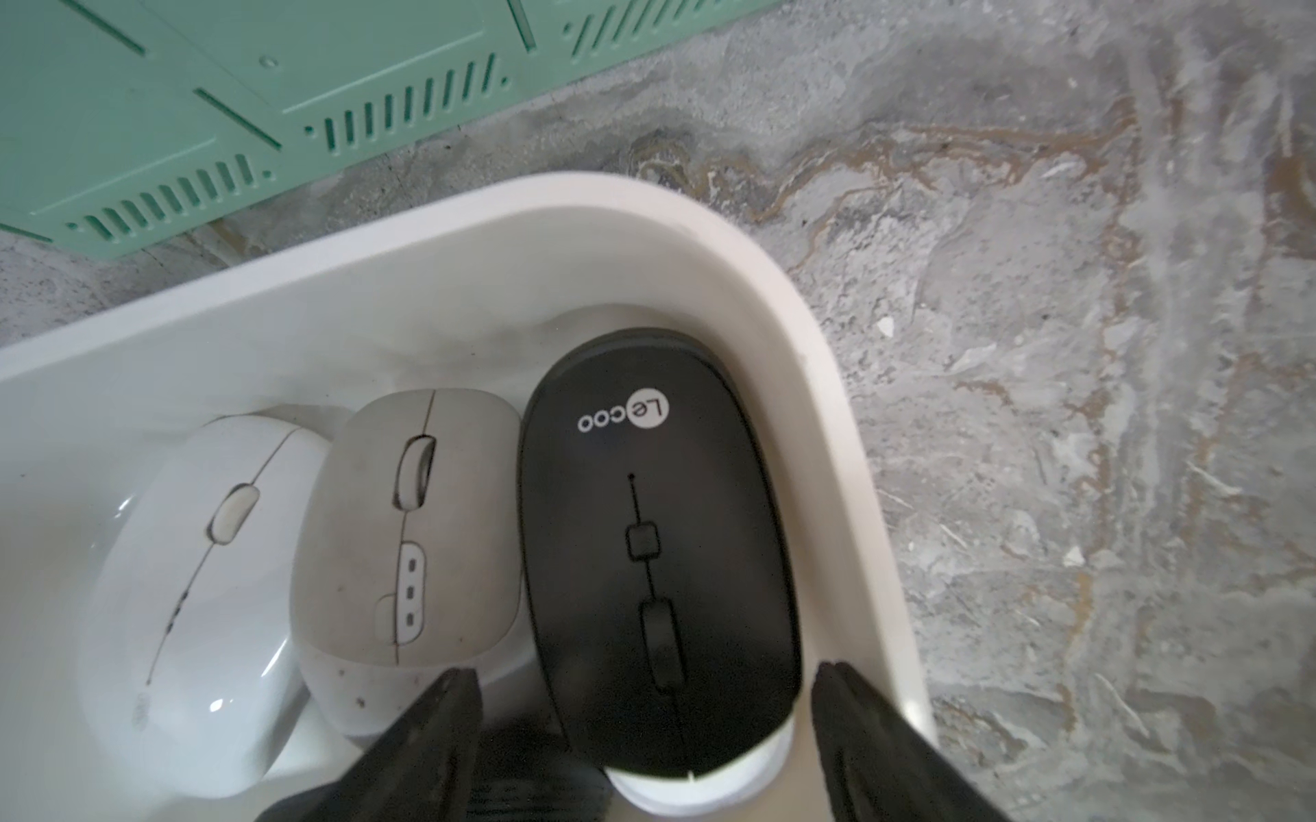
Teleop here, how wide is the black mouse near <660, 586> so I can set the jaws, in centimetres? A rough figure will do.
Close to 6 centimetres.
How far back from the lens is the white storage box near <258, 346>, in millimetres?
The white storage box near <258, 346> sits about 103 millimetres away.
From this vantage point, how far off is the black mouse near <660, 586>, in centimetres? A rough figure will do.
9 centimetres or so.
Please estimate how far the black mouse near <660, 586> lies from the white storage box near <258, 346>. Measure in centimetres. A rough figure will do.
Approximately 10 centimetres.
